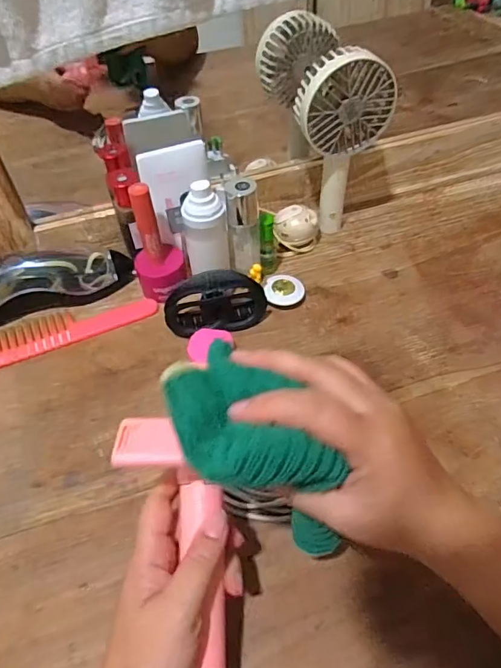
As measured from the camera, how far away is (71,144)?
0.76 metres

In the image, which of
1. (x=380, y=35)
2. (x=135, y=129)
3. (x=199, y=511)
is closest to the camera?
(x=199, y=511)

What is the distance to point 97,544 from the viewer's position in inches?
14.04

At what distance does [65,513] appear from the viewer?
374mm

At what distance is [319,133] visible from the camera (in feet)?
1.56

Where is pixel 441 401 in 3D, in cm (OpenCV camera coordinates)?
(17.0, 6.0, 42.3)

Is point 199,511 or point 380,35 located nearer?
point 199,511

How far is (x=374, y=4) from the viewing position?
1283 mm

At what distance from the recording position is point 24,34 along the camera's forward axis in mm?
367

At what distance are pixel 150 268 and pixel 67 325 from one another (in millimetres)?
105

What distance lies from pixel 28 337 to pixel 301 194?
35.1 cm

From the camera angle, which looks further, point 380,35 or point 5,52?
point 380,35

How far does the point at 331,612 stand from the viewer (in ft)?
1.05

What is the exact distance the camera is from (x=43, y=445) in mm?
409

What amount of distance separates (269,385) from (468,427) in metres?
0.24

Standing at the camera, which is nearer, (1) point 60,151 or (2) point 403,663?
(2) point 403,663

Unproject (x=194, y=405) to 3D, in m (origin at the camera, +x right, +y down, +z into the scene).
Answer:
(-0.027, 0.035, 0.233)

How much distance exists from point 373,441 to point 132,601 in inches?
6.09

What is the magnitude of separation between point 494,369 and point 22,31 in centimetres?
48.5

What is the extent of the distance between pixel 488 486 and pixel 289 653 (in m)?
0.19

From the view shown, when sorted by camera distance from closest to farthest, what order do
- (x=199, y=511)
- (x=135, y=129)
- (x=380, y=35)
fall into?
(x=199, y=511) → (x=135, y=129) → (x=380, y=35)

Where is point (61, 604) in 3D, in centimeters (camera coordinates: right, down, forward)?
(-13.2, 18.9, 33.0)

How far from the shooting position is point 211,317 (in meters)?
0.47
